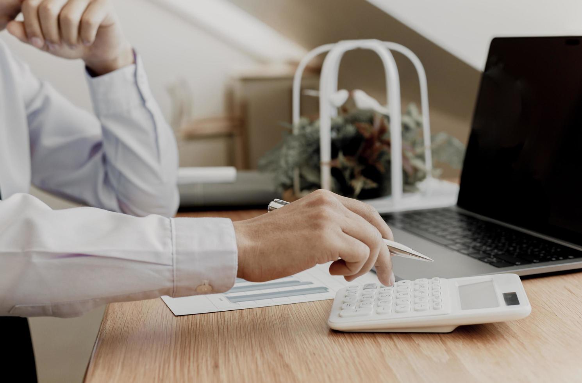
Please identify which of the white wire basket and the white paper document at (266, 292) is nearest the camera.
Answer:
white paper document
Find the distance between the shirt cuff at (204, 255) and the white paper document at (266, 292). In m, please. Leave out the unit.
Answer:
0.12
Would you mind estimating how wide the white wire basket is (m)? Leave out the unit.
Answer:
0.22
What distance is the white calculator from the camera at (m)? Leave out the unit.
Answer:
0.65
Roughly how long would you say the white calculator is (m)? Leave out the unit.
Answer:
0.16
